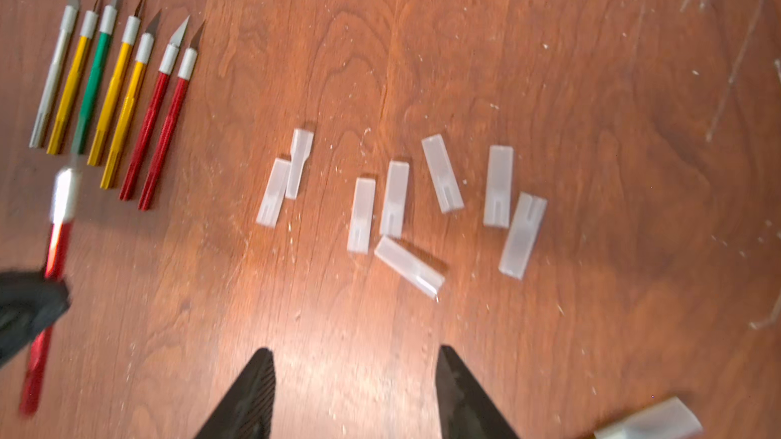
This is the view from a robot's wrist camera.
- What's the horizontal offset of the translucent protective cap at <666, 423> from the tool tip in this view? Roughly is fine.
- right 0.14 meters
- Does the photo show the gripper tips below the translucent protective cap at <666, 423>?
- no
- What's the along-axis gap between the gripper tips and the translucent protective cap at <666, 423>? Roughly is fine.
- ~0.03 meters
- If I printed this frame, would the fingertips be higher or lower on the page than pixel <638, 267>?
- lower
